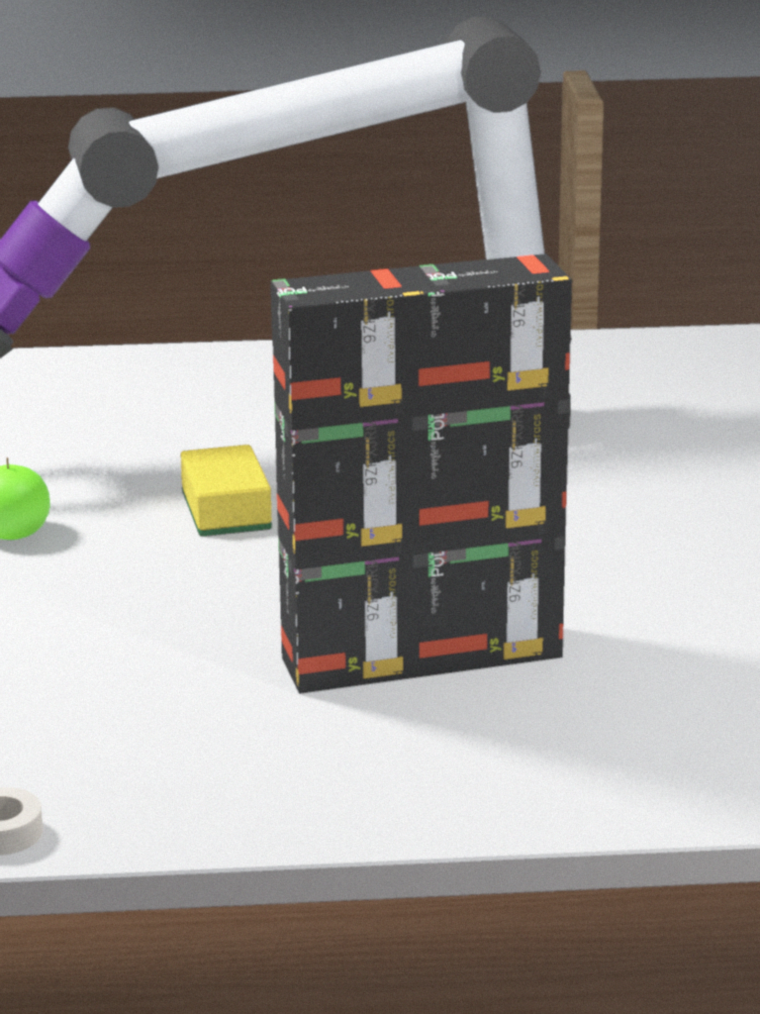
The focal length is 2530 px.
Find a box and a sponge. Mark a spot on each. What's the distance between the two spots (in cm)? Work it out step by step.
Box: at (421, 468), depth ≈ 181.8 cm
Sponge: at (226, 490), depth ≈ 210.3 cm
Gap across the image ≈ 15.8 cm
Depth gap = 210.3 - 181.8 = 28.5 cm
Total distance = √(gap across the image² + depth gap²) = √(15.8² + 28.5²) = 32.6 cm
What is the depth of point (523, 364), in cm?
180.5
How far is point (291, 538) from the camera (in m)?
1.826
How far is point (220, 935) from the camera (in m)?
3.030
